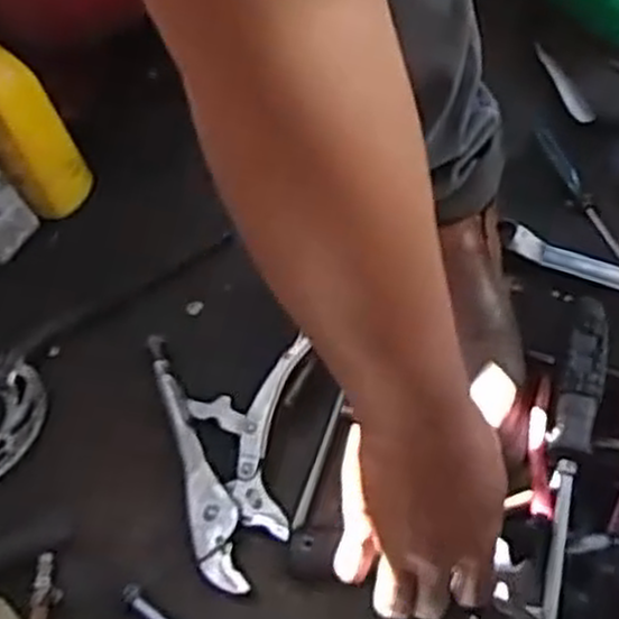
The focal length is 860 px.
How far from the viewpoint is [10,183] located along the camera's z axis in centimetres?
82.3

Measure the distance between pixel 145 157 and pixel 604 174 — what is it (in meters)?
0.456

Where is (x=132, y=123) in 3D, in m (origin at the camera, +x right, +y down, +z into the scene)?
(-0.174, -0.192, 0.900)

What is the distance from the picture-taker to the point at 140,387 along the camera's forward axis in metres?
0.744

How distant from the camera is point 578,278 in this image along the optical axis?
68.2 cm

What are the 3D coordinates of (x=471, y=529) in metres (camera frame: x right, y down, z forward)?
(0.090, 0.118, 0.471)

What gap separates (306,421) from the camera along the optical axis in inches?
25.87

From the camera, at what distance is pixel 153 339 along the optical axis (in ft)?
2.422

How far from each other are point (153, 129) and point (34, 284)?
0.187 m

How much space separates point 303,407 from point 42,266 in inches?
13.54

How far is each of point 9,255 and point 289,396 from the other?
1.105 feet

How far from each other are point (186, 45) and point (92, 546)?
0.479 metres

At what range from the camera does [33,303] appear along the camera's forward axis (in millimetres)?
868

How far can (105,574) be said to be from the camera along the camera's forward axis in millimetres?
647

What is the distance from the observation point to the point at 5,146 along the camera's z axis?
799 millimetres

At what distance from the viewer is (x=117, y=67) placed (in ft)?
3.004

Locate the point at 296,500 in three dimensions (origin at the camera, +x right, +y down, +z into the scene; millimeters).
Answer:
(-5, 132, 636)
